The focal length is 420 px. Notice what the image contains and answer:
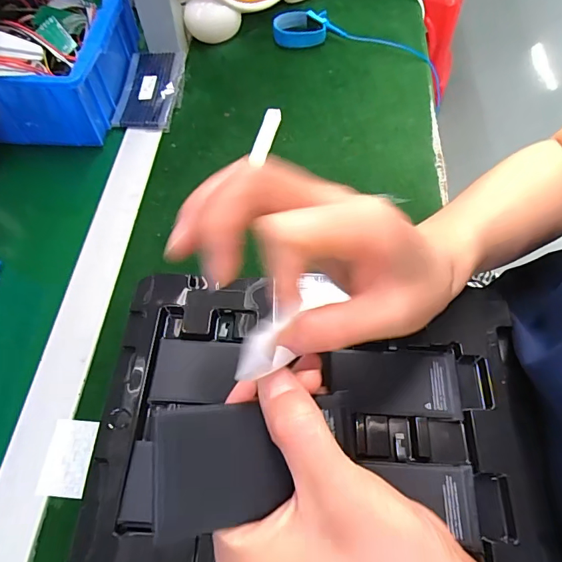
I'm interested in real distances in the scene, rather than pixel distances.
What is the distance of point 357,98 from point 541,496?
1.357 ft

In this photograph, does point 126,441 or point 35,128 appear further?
point 35,128

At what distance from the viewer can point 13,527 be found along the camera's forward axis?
0.276 m

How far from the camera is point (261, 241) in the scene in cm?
16.3

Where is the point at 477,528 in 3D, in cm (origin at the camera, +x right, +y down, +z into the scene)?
(11.4, 14.4, 24.2)

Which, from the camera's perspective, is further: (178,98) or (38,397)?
(178,98)

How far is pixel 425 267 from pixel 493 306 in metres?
0.151

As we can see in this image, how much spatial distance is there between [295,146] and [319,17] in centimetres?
20.7

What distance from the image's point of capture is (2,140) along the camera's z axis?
43.6 centimetres

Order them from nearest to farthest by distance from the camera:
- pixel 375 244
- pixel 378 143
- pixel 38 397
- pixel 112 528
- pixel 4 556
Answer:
pixel 375 244 → pixel 112 528 → pixel 4 556 → pixel 38 397 → pixel 378 143

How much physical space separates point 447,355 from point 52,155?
0.441 m

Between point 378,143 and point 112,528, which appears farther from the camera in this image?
point 378,143

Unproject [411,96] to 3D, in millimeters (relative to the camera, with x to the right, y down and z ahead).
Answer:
(150, -213, 479)

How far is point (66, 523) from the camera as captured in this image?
0.277 m

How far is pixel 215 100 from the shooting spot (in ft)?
1.549

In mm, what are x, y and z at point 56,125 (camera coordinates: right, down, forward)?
(-229, -158, 424)

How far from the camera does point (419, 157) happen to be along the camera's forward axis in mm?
432

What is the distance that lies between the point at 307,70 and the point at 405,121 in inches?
5.57

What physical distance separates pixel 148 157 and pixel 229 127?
93mm

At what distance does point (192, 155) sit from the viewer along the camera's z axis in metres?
0.436

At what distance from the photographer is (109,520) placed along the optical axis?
0.243 m

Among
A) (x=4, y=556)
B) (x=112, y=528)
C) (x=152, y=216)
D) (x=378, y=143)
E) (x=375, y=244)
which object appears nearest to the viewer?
(x=375, y=244)

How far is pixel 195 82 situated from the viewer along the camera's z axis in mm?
494
